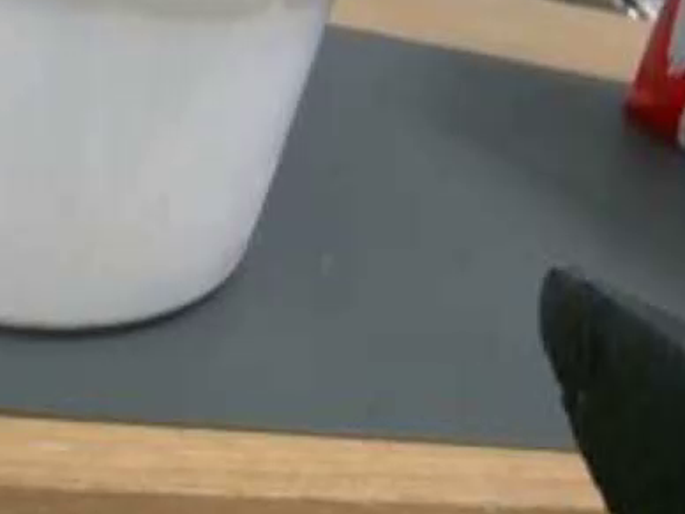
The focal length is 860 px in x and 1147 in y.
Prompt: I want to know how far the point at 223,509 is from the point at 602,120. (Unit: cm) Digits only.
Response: 47.0

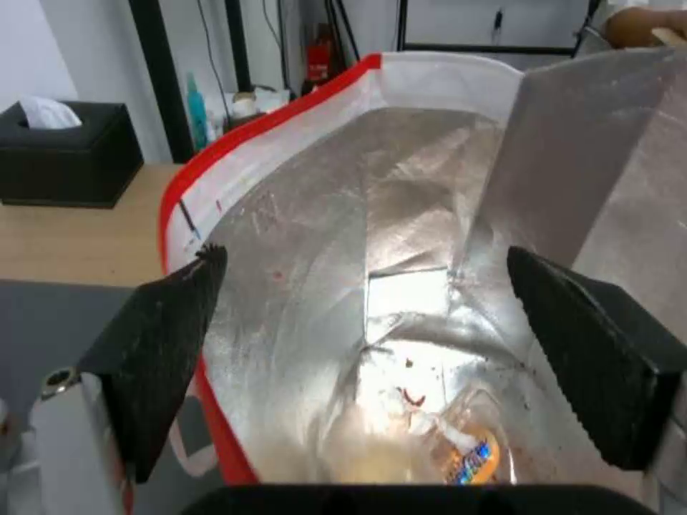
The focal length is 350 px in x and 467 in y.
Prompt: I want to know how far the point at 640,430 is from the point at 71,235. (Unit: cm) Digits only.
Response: 72.4

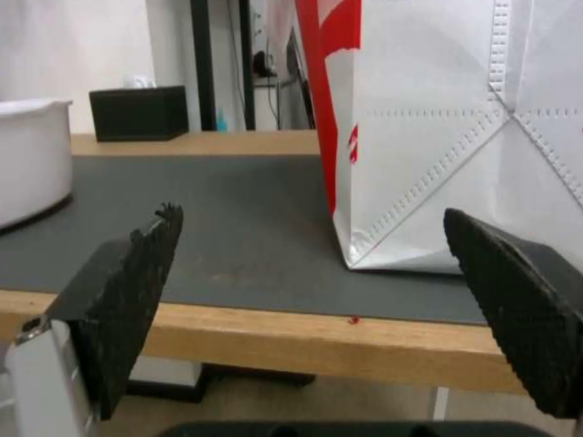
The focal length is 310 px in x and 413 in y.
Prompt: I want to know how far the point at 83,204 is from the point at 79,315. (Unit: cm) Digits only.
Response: 45.1

